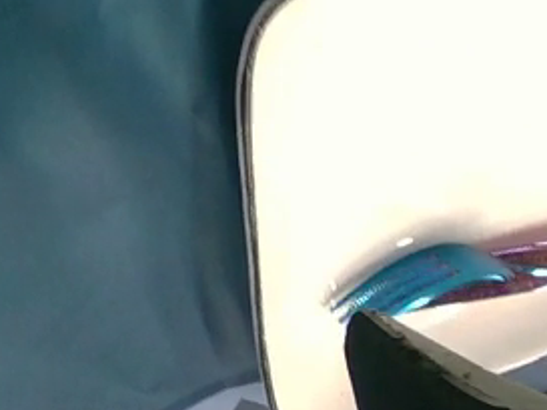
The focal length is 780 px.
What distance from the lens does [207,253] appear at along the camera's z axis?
24.3cm

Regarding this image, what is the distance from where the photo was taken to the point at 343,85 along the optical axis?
0.701 ft

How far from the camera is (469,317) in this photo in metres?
0.275

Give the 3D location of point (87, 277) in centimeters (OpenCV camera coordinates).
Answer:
(-5.5, 2.1, 22.6)

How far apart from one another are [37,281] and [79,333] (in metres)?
0.025

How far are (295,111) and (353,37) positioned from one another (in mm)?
24

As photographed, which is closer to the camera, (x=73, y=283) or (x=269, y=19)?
(x=269, y=19)

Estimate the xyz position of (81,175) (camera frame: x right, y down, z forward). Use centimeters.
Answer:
(-5.3, -0.8, 21.1)

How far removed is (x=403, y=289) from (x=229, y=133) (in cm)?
7.9

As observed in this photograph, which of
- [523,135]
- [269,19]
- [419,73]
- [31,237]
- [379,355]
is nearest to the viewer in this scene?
[379,355]

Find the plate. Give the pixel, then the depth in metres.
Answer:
(513,121), 0.262 metres

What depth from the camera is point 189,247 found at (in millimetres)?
239

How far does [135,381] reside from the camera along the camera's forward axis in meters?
0.253

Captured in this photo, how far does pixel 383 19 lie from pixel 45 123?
9.1 centimetres

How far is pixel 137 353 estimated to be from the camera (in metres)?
0.248

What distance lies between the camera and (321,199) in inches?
9.21

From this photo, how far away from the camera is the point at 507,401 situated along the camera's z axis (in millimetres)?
104

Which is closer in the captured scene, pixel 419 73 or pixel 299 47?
pixel 299 47
